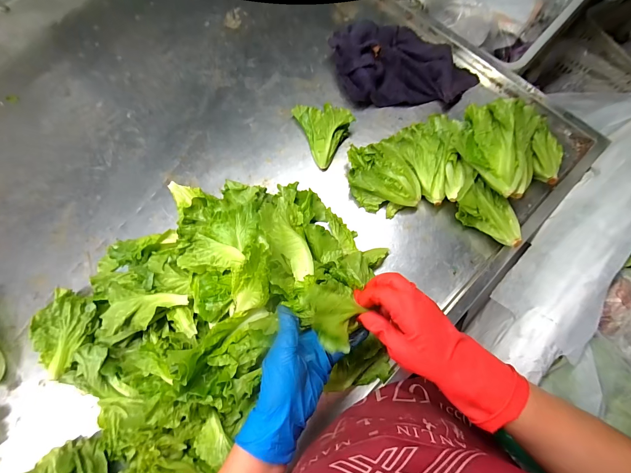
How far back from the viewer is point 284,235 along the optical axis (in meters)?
0.425

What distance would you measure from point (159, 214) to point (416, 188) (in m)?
0.429

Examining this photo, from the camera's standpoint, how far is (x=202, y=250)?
0.408 meters

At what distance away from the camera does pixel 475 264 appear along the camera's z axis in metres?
0.471

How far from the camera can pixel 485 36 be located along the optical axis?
71.2 centimetres

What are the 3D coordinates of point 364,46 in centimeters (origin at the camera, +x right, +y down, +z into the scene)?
(8.5, -32.9, 52.1)

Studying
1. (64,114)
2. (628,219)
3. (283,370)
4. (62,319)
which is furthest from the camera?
(64,114)

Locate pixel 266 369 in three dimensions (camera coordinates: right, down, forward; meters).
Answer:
(-0.048, 0.133, 0.299)

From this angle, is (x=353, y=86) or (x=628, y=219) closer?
(x=628, y=219)

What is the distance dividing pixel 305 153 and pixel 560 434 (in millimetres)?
488

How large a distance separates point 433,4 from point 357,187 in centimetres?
57.8

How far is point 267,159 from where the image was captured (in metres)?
0.536

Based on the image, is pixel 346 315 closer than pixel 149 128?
Yes

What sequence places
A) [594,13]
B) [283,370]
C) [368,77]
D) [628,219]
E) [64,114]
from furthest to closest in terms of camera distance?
[594,13], [64,114], [368,77], [628,219], [283,370]

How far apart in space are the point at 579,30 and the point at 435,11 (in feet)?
3.114

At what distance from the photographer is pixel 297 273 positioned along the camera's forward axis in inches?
15.26

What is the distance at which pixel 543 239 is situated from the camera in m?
0.425

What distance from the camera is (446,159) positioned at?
46.6 centimetres

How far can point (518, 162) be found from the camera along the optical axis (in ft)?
1.388

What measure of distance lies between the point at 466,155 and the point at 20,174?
74.5cm

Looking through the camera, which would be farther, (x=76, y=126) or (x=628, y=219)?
(x=76, y=126)

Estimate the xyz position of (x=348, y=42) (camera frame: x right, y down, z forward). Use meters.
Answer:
(0.058, -0.337, 0.523)

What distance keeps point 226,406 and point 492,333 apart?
371 mm
